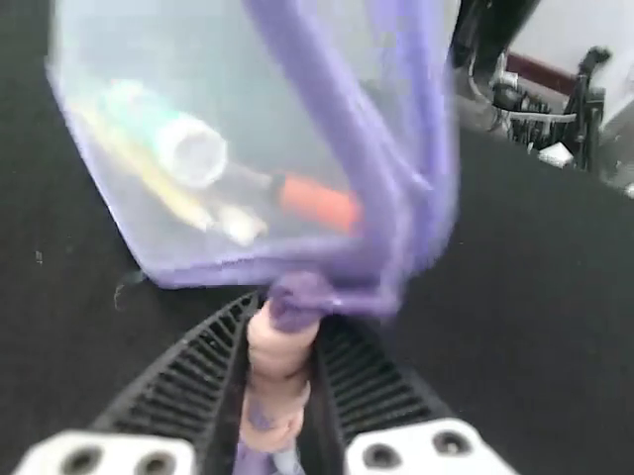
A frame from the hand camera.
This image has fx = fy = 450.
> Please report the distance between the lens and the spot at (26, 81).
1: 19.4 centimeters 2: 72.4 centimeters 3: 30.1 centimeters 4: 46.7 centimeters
3
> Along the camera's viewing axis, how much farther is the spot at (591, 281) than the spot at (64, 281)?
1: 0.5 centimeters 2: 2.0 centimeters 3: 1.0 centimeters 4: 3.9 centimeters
4
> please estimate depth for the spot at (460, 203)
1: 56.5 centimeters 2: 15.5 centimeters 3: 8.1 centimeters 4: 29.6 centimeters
4
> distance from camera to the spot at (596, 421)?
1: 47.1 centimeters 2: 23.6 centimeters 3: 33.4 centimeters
2
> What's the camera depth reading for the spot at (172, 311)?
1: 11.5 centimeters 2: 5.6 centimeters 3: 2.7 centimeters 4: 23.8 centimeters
4
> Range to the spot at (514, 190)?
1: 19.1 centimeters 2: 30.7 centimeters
2
